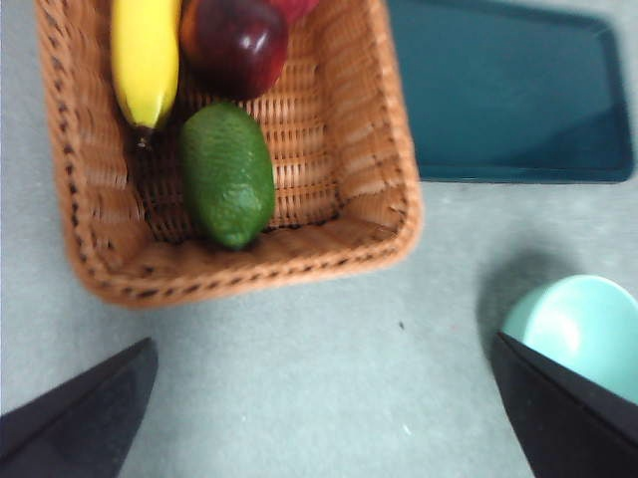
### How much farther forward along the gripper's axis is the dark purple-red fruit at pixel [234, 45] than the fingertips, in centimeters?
approximately 17.2 cm

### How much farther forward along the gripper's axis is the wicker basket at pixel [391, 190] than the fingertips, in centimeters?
approximately 17.4 cm

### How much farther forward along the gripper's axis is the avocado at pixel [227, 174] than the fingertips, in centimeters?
approximately 14.0 cm

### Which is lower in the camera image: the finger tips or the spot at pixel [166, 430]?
the spot at pixel [166, 430]

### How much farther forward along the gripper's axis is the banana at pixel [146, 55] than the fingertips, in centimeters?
approximately 17.4 cm

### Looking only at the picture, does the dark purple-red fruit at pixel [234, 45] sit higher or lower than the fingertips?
higher

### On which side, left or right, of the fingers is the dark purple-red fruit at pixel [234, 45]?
left

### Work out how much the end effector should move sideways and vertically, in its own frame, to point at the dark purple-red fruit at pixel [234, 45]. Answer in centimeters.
5.2 cm to the left, 8.4 cm up

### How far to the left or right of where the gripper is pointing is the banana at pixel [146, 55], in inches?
4.1 in to the left

